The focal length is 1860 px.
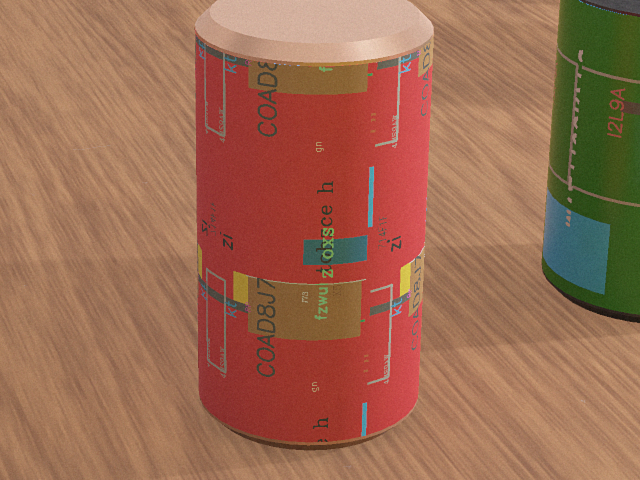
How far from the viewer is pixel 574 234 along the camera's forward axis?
0.614 metres

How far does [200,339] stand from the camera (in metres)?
0.543

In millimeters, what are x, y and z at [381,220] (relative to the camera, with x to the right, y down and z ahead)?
(17, -5, 508)

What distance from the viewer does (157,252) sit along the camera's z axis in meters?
0.662

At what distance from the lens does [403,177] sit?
1.670ft

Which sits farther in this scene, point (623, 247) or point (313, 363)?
point (623, 247)

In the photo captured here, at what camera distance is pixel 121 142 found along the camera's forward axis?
2.503ft

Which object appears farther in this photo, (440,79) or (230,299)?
(440,79)

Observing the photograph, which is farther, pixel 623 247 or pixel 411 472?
pixel 623 247

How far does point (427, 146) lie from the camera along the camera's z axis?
0.521 m

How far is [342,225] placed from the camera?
50.4 cm

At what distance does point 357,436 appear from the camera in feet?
1.745

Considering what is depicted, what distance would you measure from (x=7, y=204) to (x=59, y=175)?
3.4cm

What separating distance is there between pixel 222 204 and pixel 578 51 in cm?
14.5

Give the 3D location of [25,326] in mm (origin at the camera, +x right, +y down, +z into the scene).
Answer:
(-96, 28, 605)

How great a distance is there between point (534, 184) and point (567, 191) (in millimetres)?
115

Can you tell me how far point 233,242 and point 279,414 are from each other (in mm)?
52
